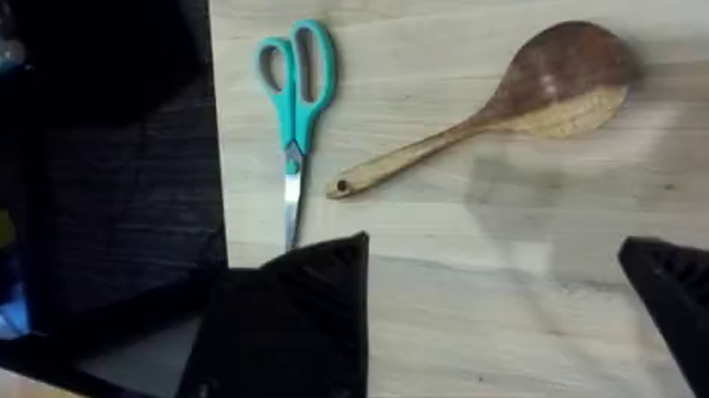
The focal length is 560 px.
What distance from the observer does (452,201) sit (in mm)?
412

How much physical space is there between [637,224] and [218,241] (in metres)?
1.555

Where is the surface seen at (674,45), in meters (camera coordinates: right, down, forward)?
(0.189, -0.091, 0.325)

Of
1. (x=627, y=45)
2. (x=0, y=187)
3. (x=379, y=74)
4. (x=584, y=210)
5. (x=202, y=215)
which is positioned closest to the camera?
(x=627, y=45)

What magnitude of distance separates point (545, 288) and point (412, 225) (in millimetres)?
109

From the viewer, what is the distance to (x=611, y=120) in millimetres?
349

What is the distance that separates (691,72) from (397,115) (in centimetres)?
19.5

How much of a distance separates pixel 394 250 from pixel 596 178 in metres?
0.161

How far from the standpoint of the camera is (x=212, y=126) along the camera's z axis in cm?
172.1

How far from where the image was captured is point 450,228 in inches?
16.39

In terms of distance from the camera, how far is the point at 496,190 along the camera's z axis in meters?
0.394

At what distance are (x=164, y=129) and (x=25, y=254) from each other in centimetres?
91.9

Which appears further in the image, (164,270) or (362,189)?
(164,270)

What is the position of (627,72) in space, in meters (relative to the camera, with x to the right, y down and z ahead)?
(0.164, -0.076, 0.331)

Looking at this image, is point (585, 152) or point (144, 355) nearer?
point (585, 152)

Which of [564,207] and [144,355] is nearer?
[564,207]

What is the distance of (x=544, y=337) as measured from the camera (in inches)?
15.38

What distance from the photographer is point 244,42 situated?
49.3 cm

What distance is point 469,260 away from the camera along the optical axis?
412mm

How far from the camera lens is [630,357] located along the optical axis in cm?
36.3

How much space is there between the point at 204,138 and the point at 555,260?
151.1 centimetres

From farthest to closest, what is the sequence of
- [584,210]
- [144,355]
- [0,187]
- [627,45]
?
[0,187] > [144,355] > [584,210] > [627,45]

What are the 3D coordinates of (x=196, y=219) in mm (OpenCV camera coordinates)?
(-507, 67, 1810)
